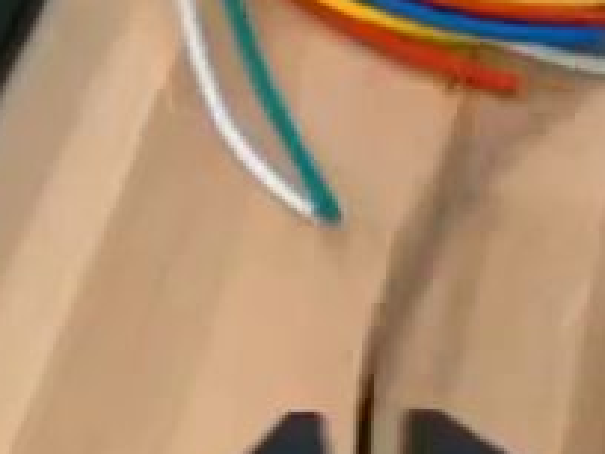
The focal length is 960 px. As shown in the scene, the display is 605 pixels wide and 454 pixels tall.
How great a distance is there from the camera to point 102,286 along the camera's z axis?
0.26m

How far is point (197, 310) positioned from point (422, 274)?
0.06 metres

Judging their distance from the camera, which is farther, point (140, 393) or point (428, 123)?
point (428, 123)

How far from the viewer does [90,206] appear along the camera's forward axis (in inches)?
10.67

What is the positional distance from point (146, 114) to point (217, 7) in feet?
0.14

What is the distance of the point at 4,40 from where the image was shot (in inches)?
11.89

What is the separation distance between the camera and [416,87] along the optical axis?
275 millimetres

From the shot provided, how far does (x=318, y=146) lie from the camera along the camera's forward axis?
27.0 centimetres

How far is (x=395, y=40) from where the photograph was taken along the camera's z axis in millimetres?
280

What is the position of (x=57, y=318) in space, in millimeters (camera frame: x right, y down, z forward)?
(-66, 25, 253)

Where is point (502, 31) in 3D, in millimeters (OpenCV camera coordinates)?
(55, -53, 272)

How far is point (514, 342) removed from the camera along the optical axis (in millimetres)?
230

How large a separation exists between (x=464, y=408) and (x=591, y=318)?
0.124 feet

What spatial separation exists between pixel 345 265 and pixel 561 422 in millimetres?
66

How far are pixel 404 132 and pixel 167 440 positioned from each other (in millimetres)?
105

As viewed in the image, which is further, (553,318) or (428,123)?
(428,123)

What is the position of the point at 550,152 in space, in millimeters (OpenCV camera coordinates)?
(64, -19, 257)

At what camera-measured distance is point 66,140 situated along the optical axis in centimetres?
28.5

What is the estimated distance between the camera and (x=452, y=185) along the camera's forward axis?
256 millimetres

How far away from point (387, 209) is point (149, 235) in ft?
0.21
